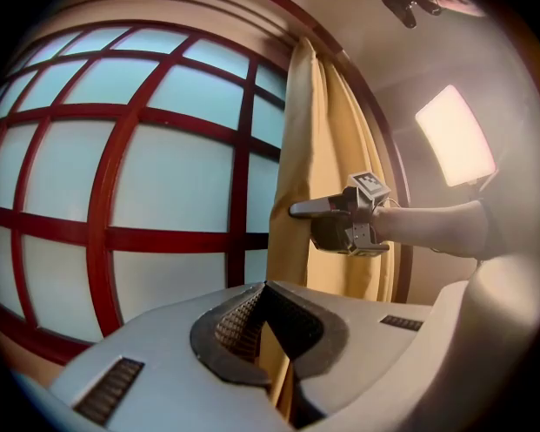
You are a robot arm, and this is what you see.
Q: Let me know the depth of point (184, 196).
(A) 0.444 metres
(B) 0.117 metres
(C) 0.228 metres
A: (C)
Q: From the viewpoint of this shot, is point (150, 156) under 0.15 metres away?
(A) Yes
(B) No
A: (B)
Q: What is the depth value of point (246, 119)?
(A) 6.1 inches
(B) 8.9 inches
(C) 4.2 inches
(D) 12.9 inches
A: (D)
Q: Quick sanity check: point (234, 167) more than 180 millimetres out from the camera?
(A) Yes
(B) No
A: (A)
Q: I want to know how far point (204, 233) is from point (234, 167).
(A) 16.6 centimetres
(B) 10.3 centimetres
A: (A)
